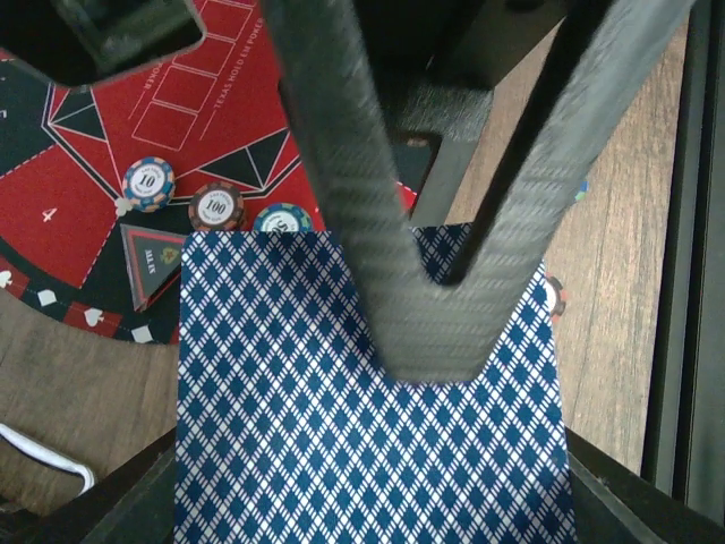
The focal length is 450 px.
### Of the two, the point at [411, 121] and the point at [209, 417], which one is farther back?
The point at [411, 121]

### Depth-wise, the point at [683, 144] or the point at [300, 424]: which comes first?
The point at [300, 424]

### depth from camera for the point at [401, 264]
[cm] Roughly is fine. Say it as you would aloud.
Six centimetres

